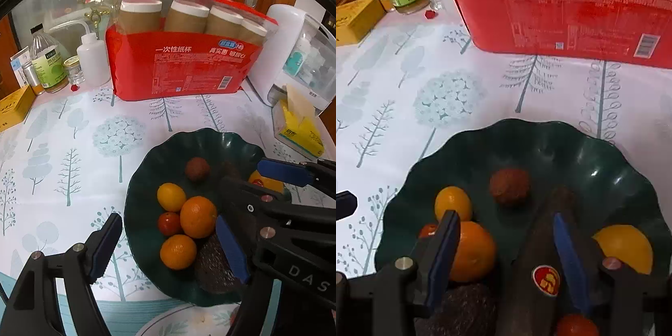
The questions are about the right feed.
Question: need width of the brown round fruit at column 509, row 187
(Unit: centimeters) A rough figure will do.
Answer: It measures about 3 centimeters.

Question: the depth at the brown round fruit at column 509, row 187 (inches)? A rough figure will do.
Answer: Looks like 7 inches.

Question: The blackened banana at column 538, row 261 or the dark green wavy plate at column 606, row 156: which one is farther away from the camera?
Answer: the dark green wavy plate

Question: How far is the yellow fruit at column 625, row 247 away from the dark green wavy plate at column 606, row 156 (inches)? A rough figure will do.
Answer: It's about 3 inches.

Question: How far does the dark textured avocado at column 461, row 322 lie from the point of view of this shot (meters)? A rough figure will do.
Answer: I'd estimate 0.13 meters.

